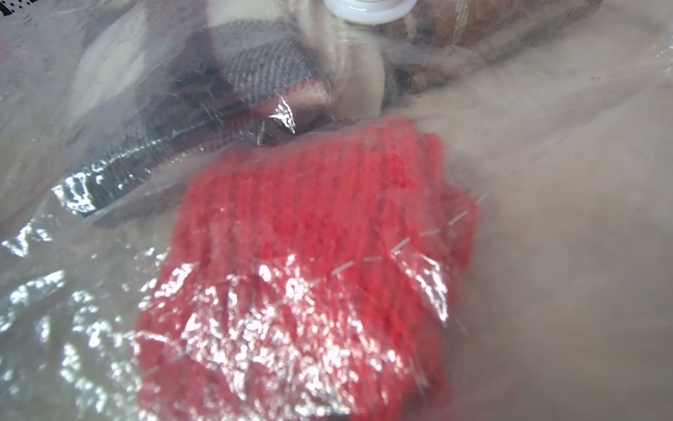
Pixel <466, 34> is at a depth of 16.3 centimeters.
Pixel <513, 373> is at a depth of 10.6 centimeters.
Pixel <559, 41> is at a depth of 18.8 centimeters.
